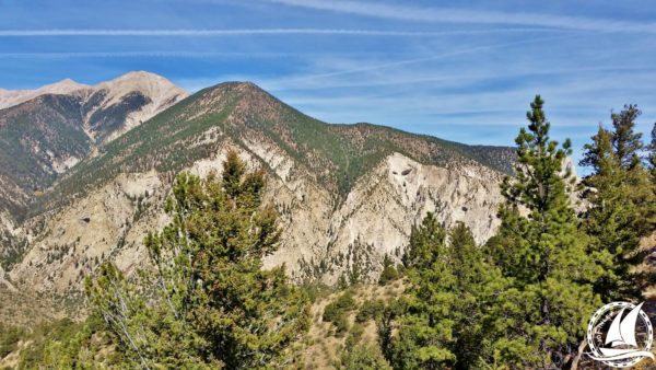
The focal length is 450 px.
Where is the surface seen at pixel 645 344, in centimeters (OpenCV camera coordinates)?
(1277, 640, 1806)

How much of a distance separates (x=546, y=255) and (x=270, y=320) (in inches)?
475

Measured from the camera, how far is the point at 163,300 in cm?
1805

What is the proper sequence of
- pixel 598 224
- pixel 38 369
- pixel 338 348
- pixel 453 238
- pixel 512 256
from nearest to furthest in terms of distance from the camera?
pixel 38 369, pixel 512 256, pixel 598 224, pixel 453 238, pixel 338 348

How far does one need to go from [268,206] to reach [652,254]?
26271 mm

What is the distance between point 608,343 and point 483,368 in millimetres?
8591

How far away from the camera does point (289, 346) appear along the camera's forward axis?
64.1ft

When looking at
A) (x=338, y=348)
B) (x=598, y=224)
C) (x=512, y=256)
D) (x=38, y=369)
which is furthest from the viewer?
(x=338, y=348)

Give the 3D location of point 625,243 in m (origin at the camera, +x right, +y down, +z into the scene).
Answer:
(16.54, 3.25, 24.94)

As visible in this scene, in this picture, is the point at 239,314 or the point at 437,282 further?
the point at 437,282

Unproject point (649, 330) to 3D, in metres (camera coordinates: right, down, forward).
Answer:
(11.57, 5.20, 16.14)

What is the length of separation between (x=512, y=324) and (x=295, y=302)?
360 inches

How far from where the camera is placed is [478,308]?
2525 cm

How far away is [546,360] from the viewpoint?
57.9ft

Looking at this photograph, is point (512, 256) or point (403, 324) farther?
point (403, 324)

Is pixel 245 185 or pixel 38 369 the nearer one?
pixel 38 369

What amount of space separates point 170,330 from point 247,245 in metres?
4.34

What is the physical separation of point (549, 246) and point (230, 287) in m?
12.7

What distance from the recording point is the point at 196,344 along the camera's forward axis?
1736 cm

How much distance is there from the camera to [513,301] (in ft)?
61.2

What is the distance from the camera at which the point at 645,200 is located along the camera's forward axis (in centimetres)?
3206

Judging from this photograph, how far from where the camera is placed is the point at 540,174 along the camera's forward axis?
783 inches

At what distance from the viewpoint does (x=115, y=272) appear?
16.8 meters
